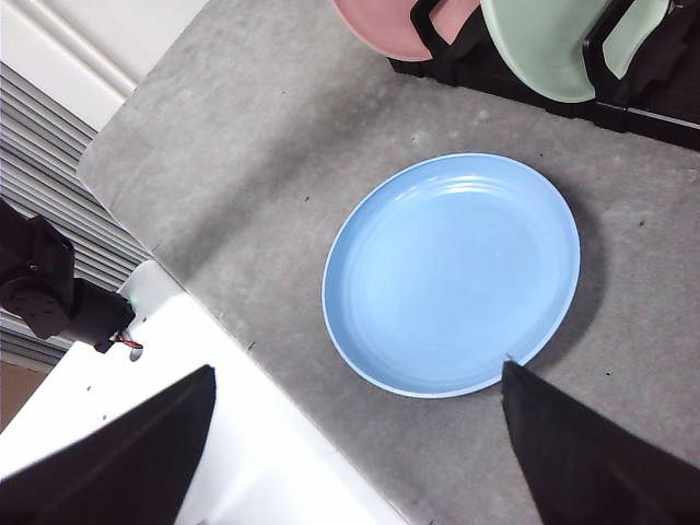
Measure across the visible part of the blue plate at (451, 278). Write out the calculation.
Physical size ≈ 19.6 cm
Opposite edges: (338, 350), (562, 200)
Size in the image = √((562 − 338)² + (350 − 200)²) = 270 px
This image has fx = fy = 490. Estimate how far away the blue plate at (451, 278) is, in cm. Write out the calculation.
Depth = focal length × physical size / size in the image = 490 × 19.6 / 270 = 35.6 cm
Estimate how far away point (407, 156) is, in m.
0.46
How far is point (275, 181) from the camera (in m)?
0.54
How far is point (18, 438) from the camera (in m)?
0.56
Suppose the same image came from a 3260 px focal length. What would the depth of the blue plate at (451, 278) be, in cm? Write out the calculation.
Depth = focal length × physical size / size in the image = 3260 × 19.6 / 270 = 236.7 cm
